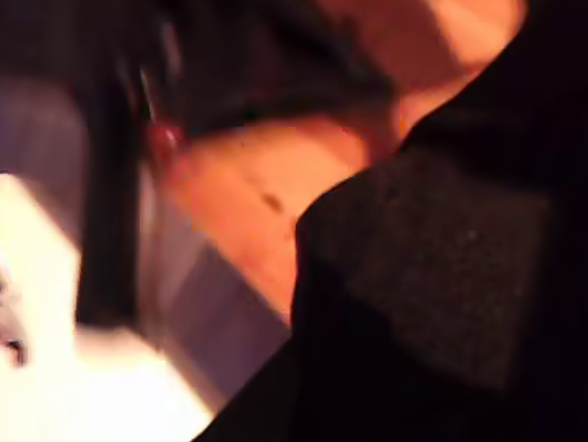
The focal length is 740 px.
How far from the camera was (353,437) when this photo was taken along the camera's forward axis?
9.8cm

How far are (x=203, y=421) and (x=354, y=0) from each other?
24.7 centimetres

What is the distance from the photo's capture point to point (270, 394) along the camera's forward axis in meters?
0.11

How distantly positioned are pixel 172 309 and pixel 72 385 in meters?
0.10

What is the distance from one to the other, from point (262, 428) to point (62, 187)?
17.58 inches

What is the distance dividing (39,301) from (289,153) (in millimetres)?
224

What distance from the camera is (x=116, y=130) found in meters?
0.16

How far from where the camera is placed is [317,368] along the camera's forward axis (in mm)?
109

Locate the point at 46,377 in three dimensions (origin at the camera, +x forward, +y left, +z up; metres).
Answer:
(0.504, 0.166, -0.106)

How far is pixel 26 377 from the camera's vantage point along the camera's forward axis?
515 mm

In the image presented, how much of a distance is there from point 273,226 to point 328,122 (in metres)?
0.07

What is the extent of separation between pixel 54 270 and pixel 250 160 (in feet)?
0.58

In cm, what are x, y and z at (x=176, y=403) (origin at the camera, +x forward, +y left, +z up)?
(43.9, 6.9, -10.8)

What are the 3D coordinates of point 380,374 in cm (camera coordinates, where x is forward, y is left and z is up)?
(10.6, -1.2, -2.2)

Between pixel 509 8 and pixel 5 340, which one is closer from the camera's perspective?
pixel 509 8

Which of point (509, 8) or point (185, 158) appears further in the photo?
point (185, 158)

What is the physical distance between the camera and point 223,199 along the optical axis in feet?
1.39

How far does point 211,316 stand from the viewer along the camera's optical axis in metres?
0.43

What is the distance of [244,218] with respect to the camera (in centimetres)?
41.4

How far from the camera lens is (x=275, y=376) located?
113 mm

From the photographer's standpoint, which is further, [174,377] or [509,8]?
[174,377]
